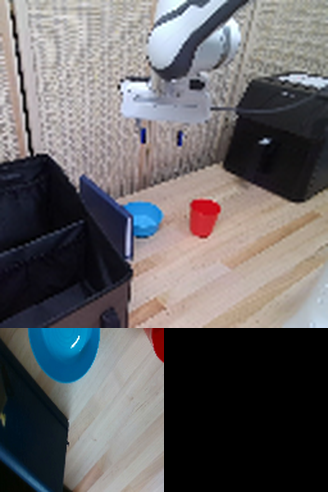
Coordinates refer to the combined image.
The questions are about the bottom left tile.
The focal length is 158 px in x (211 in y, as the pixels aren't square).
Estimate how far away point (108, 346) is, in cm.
30.6
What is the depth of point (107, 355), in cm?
31.1
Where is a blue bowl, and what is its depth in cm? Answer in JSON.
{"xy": [64, 353], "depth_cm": 30.4}
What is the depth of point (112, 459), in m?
0.40
